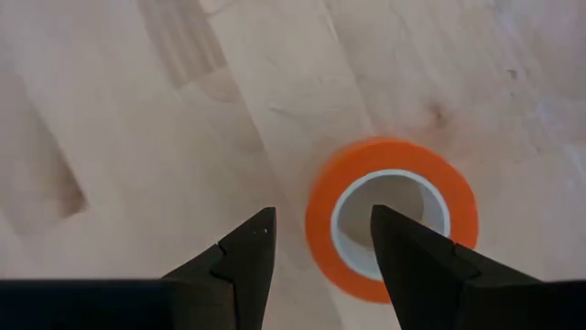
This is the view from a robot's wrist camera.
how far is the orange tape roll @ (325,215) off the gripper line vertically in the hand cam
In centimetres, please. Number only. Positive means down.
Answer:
-0.1
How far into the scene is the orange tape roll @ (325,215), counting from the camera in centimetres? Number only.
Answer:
10.8
